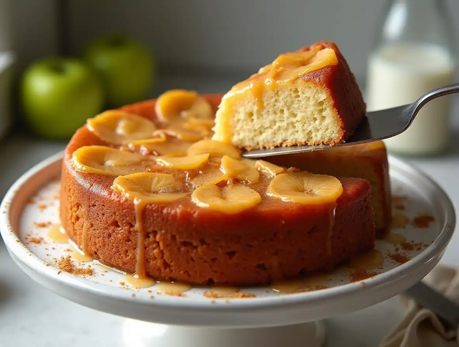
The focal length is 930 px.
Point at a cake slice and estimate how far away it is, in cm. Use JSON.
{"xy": [294, 102], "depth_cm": 59.5}
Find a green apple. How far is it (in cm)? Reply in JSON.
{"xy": [59, 96], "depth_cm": 92.2}
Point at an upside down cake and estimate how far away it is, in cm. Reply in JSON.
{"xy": [214, 189], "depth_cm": 56.6}
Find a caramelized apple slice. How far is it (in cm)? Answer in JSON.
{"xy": [107, 161], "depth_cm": 60.8}
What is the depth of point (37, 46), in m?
1.04
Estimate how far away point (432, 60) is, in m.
0.93
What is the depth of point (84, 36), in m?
1.15
